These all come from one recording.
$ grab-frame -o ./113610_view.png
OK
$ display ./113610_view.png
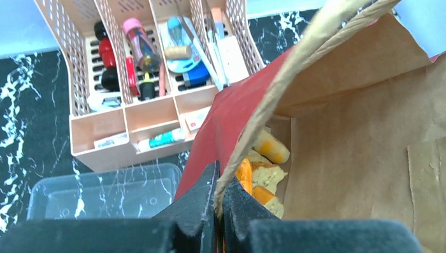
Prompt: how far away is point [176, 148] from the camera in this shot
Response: 469 millimeters.

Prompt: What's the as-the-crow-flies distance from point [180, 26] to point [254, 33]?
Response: 165 millimeters.

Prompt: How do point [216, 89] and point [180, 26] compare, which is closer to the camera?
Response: Point [216, 89].

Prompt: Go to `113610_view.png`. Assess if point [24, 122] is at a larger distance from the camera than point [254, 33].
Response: No.

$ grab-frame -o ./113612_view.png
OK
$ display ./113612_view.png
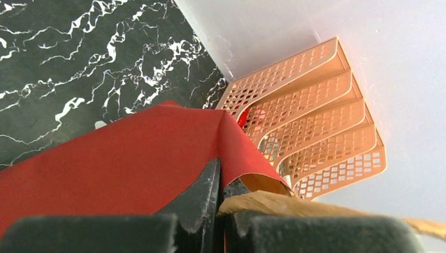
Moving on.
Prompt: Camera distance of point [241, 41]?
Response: 657 millimeters.

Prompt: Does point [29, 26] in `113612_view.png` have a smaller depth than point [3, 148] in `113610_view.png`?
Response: Yes.

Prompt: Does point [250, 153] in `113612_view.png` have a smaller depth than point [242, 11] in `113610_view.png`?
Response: Yes.

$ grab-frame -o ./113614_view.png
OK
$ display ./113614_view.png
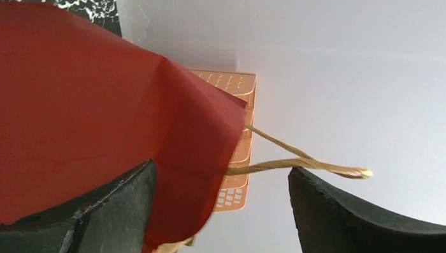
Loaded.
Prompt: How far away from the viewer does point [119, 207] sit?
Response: 102 millimeters.

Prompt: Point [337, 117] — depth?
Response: 605 millimeters.

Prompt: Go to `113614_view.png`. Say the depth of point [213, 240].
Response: 896 millimeters.

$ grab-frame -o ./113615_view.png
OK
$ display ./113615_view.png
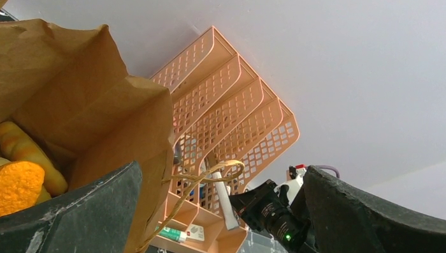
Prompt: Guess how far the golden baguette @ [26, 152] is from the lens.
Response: 363 millimeters.

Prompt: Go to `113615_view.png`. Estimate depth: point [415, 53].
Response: 616 millimeters.

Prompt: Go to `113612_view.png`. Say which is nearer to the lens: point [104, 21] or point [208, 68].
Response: Point [104, 21].

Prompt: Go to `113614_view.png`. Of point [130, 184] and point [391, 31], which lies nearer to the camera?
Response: Point [130, 184].

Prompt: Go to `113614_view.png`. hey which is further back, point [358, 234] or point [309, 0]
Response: Point [309, 0].

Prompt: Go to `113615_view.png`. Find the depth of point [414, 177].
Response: 867 millimeters.

